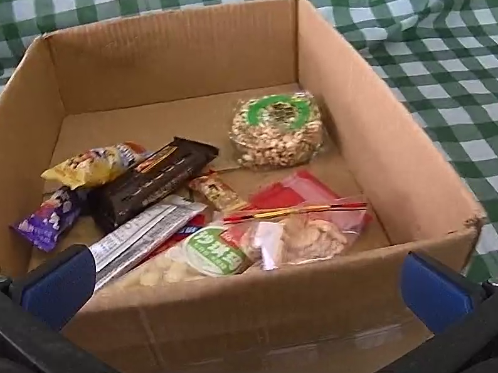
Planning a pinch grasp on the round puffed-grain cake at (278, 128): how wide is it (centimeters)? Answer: approx. 8.2cm
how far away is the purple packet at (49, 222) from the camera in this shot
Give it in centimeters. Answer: approx. 32.0cm
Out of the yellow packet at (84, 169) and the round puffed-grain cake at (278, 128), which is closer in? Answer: the yellow packet
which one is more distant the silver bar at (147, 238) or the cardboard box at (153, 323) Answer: the silver bar
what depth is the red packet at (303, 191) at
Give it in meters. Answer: approx. 0.359m
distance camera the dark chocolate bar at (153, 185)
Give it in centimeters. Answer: approx. 36.7cm
